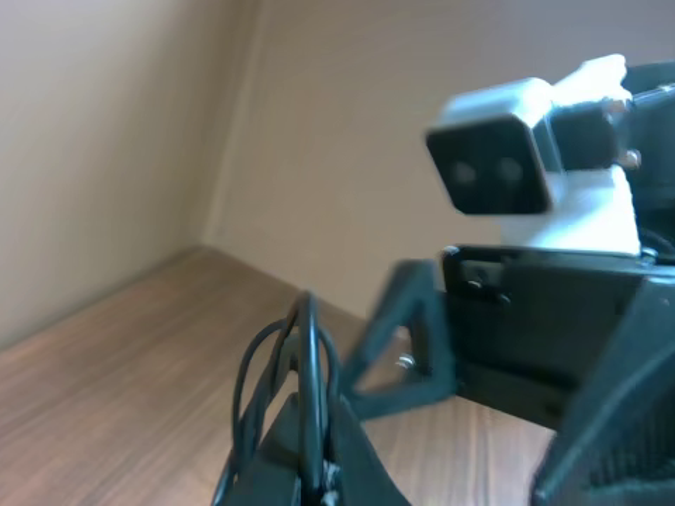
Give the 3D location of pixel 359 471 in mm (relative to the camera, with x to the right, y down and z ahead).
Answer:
(3, 30, 62)

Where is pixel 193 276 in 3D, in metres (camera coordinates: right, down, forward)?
(-0.276, 0.044, 0.863)

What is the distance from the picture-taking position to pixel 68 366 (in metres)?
0.581

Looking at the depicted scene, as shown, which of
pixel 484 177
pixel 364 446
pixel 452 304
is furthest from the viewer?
pixel 452 304

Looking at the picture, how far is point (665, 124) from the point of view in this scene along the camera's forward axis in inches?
7.33

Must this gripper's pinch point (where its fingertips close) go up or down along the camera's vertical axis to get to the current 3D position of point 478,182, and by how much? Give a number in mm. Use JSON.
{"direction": "up", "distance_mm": 61}

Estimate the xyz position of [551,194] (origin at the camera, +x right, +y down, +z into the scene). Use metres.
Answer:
(0.075, -0.021, 0.163)

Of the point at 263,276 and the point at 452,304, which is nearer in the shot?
the point at 452,304

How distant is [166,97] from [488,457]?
73.3 centimetres

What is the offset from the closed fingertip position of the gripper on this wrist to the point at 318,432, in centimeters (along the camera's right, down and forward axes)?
(0.1, -0.5, -2.1)

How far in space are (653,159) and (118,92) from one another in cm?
60.6

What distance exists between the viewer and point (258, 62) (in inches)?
32.70

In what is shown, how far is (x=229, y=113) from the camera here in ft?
2.826

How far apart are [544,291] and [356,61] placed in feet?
2.296

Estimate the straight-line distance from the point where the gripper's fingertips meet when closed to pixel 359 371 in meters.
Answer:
0.074

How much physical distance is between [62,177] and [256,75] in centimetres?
41.2

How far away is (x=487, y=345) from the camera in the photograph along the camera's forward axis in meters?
0.191

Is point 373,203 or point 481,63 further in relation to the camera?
point 373,203

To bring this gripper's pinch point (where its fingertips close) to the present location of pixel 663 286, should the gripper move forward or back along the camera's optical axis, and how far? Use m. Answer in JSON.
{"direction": "forward", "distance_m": 0.033}

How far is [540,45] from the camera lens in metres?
0.690

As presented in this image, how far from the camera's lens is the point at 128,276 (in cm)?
78.2

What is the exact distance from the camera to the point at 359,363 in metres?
0.167

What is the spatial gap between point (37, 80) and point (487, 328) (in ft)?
1.740

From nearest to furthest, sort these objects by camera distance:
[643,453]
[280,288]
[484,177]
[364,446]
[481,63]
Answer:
[364,446], [643,453], [484,177], [481,63], [280,288]

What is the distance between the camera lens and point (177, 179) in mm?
796

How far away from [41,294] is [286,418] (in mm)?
666

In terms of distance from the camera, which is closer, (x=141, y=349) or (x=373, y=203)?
(x=141, y=349)
